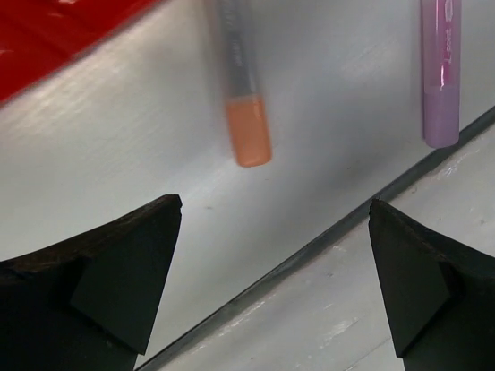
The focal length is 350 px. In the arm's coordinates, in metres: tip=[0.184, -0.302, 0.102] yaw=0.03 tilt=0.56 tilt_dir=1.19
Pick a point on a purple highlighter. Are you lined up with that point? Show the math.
Purple highlighter: at (440, 56)
Going straight down, the gripper lands at: (247, 150)
Error right in the image: about 0.125 m
Error up in the image: about 0.055 m
Image right, in the arm's axes = (cos(yaw), sin(yaw)) = (cos(0.03), sin(0.03)) = (1.000, 0.030)
Image up, in the arm's axes = (-sin(yaw), cos(yaw)) = (-0.030, 1.000)
Move = error right * image right + error up * image up = 0.125 * (1.000, 0.030) + 0.055 * (-0.030, 1.000) = (0.123, 0.059) m
Goal = tip + move = (0.184, -0.302) + (0.123, 0.059) = (0.307, -0.243) m
Length of the move = sqrt(0.123^2 + 0.059^2) = 0.136 m
Lined up (within 0.02 m)? 0.136 >= 0.02, so no
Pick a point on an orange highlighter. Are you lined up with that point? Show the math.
Orange highlighter: at (243, 109)
Going straight down, the gripper lands at: (247, 150)
Error right in the image: about -0.001 m
Error up in the image: about 0.025 m
Image right, in the arm's axes = (cos(yaw), sin(yaw)) = (cos(0.03), sin(0.03)) = (1.000, 0.030)
Image up, in the arm's axes = (-sin(yaw), cos(yaw)) = (-0.030, 1.000)
Move = error right * image right + error up * image up = -0.001 * (1.000, 0.030) + 0.025 * (-0.030, 1.000) = (-0.002, 0.025) m
Goal = tip + move = (0.184, -0.302) + (-0.002, 0.025) = (0.182, -0.277) m
Length of the move = sqrt((-0.002)^2 + 0.025^2) = 0.025 m
Lined up (within 0.02 m)? 0.025 >= 0.02, so no
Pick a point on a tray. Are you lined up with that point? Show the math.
Tray: at (54, 21)
Going straight down, the gripper lands at: (247, 150)
Error right in the image: about -0.084 m
Error up in the image: about 0.073 m
Image right, in the arm's axes = (cos(yaw), sin(yaw)) = (cos(0.03), sin(0.03)) = (1.000, 0.030)
Image up, in the arm's axes = (-sin(yaw), cos(yaw)) = (-0.030, 1.000)
Move = error right * image right + error up * image up = -0.084 * (1.000, 0.030) + 0.073 * (-0.030, 1.000) = (-0.086, 0.070) m
Goal = tip + move = (0.184, -0.302) + (-0.086, 0.070) = (0.098, -0.232) m
Length of the move = sqrt((-0.086)^2 + 0.070^2) = 0.111 m
Lined up (within 0.02 m)? 0.111 >= 0.02, so no
